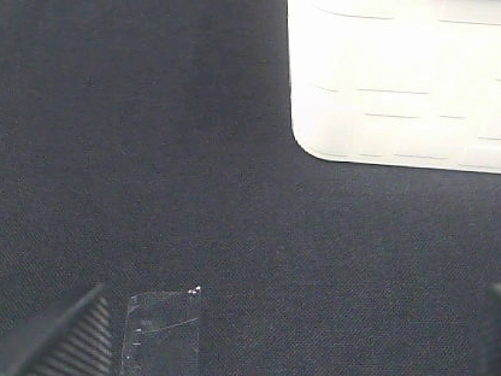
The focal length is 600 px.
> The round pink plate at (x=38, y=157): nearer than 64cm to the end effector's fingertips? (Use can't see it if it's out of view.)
can't see it
> Point to the white bin, then give the depth in cm. (Use can't see it if it's out of view.)
(x=464, y=48), 35cm
